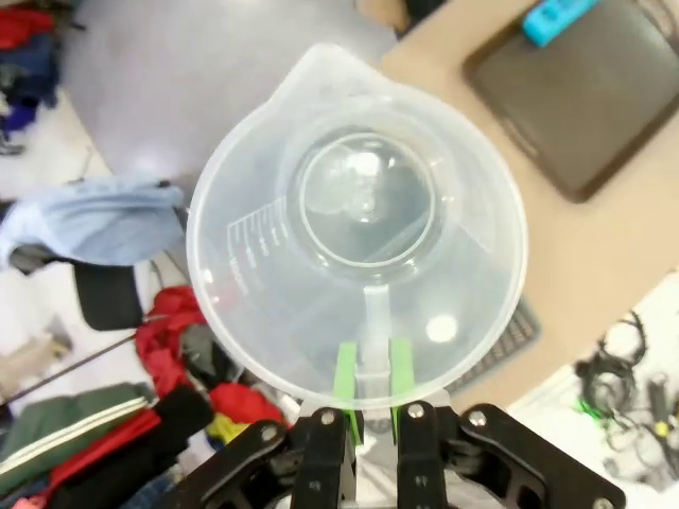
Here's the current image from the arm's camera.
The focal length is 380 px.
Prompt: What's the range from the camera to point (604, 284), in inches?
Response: Around 21.4 inches.

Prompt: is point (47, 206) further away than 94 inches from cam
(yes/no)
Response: No.

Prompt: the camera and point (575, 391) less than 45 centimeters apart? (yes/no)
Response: No.

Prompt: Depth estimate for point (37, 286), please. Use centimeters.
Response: Around 219.9 centimeters.

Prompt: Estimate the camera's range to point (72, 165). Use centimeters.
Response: Around 189.7 centimeters.

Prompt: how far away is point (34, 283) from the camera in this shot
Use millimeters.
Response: Around 2207 millimeters.

